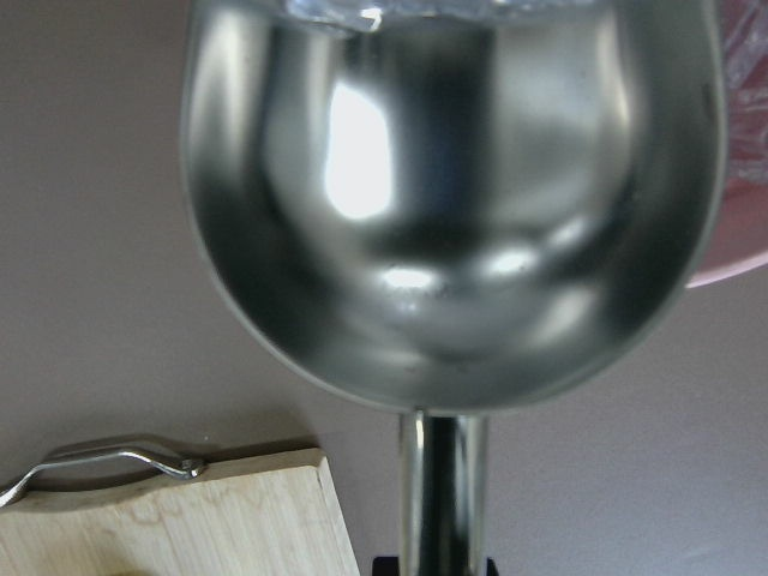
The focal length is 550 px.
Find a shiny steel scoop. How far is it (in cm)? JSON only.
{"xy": [451, 213], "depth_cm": 14.1}
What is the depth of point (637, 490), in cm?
27.0
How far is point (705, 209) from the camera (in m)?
0.13
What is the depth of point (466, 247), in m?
0.14
